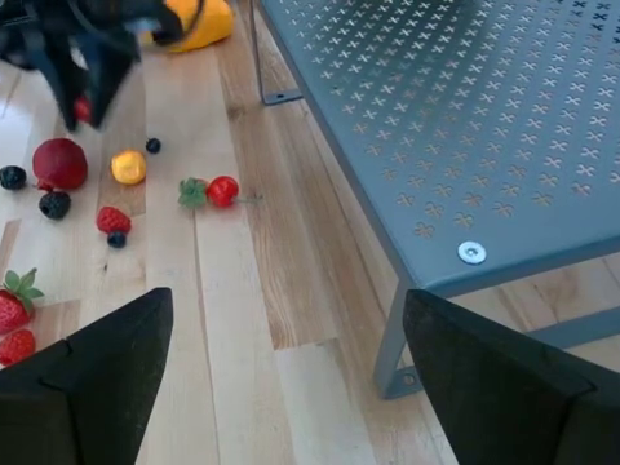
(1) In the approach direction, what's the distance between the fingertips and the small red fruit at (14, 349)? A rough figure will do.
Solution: 6 inches
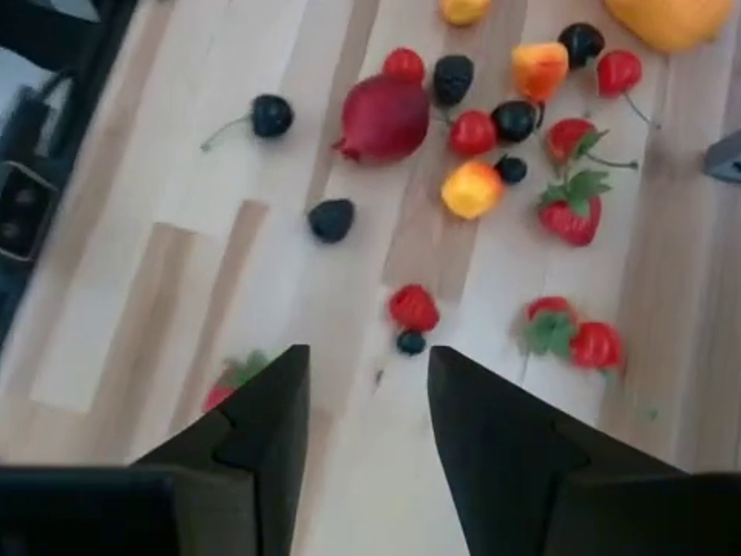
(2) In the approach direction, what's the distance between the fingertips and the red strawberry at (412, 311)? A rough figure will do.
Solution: 6 inches
